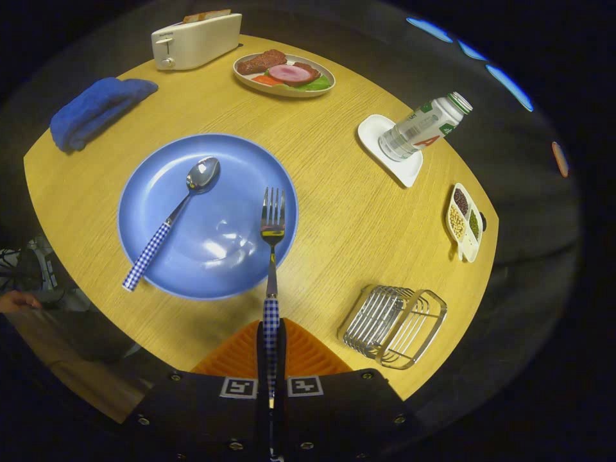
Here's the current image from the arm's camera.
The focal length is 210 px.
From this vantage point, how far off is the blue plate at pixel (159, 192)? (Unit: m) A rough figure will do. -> 0.20 meters
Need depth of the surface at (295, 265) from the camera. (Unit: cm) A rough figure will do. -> 25 centimeters
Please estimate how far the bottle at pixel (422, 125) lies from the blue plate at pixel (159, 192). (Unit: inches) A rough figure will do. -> 15 inches
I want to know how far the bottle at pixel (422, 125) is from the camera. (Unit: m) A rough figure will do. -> 0.24 meters
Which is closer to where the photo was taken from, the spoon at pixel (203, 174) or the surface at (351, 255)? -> The spoon at pixel (203, 174)
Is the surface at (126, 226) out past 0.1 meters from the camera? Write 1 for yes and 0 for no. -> 1
